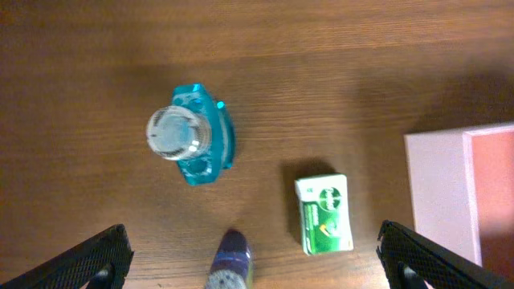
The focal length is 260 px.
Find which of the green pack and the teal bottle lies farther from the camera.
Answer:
The green pack
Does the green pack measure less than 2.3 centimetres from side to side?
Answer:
No
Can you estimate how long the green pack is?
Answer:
9.0 centimetres
